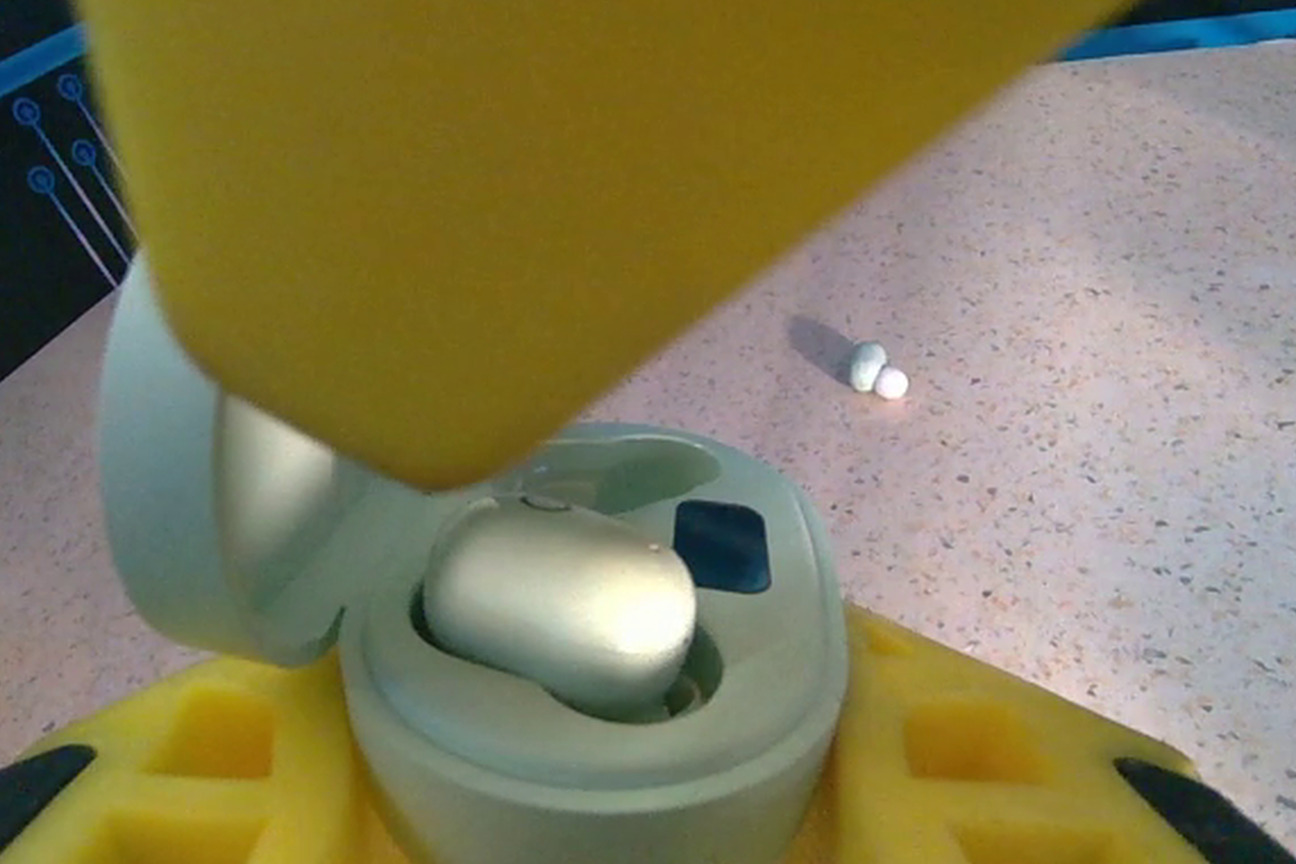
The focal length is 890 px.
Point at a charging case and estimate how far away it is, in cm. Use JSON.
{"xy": [259, 547], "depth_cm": 5.7}
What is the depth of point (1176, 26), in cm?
53.7
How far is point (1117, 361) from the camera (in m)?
0.320
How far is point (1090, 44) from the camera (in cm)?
55.4
